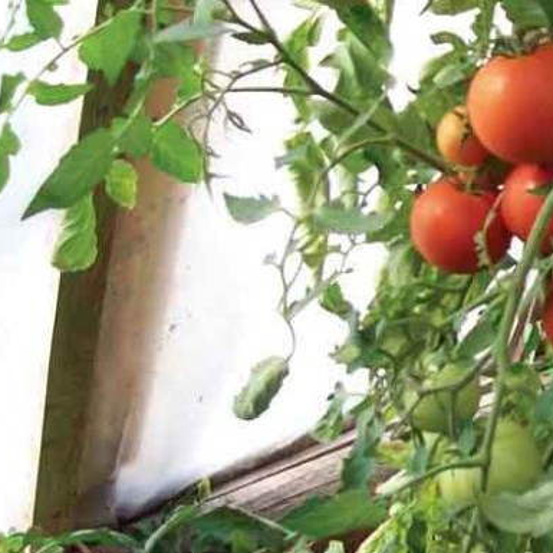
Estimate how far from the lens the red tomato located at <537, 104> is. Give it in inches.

Roughly 54.9 in.

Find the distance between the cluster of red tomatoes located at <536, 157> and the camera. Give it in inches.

Close to 56.3 in.

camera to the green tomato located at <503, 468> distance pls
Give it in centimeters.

Maybe 144.1 cm.

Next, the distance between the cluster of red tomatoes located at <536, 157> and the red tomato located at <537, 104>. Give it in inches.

Roughly 1.8 in in a straight line.

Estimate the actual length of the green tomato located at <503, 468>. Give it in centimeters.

I'd guess 6.2 cm.

